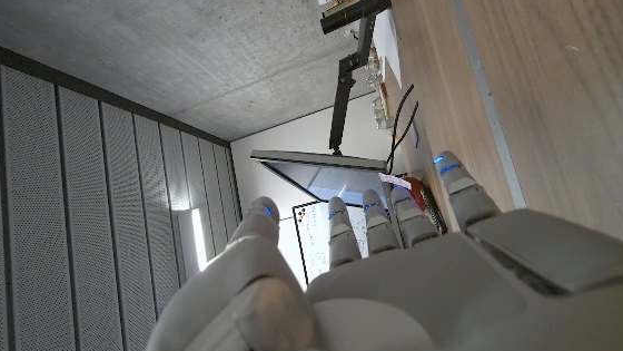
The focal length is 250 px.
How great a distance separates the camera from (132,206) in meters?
1.497

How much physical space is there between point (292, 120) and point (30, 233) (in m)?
1.827

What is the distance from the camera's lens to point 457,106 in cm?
31.9

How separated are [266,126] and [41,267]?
1.726 metres

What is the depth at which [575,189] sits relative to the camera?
155mm

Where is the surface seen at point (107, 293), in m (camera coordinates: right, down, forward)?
(-1.033, 0.552, 1.249)

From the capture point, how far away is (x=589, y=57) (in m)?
0.129

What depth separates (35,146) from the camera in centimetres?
114.6

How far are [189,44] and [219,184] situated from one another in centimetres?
120.3

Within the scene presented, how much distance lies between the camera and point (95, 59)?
4.269ft

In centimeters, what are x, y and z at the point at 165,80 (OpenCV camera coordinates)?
(-88.3, -52.2, 154.2)

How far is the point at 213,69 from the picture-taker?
1.544m

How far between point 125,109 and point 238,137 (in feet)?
3.332

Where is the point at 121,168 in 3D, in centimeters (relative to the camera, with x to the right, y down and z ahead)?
(-112.2, -3.2, 149.2)

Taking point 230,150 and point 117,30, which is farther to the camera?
point 230,150

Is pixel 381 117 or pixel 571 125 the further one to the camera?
pixel 381 117

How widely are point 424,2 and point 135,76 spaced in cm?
162.9

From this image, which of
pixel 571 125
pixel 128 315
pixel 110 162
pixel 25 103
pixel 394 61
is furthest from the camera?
pixel 110 162

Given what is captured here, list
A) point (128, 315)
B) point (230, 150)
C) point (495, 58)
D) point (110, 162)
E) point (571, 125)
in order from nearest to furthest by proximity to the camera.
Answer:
point (571, 125)
point (495, 58)
point (128, 315)
point (110, 162)
point (230, 150)

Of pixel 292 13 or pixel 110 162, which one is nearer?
pixel 292 13

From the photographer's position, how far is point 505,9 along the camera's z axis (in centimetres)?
18.7

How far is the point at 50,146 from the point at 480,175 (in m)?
1.699

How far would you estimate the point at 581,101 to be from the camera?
139 mm
